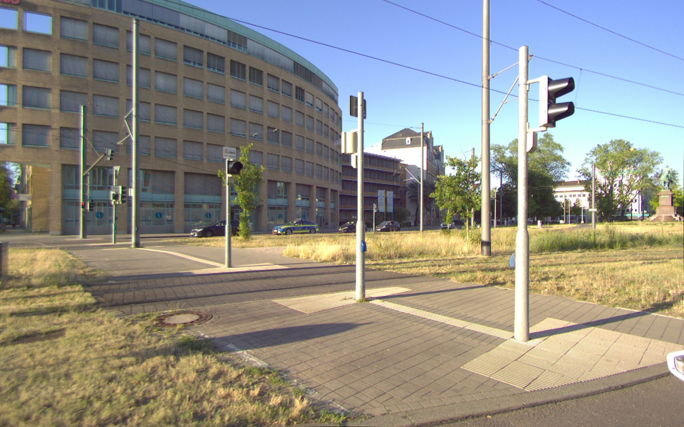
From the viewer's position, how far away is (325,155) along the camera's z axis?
61.5m

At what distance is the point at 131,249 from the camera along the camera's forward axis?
47.3ft

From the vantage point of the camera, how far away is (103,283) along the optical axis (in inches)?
296

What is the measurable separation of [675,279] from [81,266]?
14.8 m

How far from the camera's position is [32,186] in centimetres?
4187

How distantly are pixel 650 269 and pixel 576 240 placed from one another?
8667 millimetres

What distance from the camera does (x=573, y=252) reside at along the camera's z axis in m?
15.0

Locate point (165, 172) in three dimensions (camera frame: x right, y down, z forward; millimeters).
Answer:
(-20259, -4752, 39692)

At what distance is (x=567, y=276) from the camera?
880cm

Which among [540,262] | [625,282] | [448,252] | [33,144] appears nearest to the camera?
[625,282]

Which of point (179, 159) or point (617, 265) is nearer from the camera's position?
point (617, 265)

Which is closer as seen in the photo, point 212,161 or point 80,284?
point 80,284

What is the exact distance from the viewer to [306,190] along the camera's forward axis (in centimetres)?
5634

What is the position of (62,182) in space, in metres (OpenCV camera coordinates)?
(-28.26, -3.26, 35.08)

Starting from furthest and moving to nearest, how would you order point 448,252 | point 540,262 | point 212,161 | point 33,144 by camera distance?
1. point 212,161
2. point 33,144
3. point 448,252
4. point 540,262

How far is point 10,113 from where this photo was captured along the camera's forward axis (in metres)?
33.0

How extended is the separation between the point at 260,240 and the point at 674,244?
73.2ft

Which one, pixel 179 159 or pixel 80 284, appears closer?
pixel 80 284

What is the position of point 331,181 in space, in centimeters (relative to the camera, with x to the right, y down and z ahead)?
(-241, -603, 6357)

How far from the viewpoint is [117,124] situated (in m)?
36.6

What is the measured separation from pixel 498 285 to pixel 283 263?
6059 mm

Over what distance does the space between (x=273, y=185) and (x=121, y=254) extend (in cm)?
3797

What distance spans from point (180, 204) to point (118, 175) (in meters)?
6.57
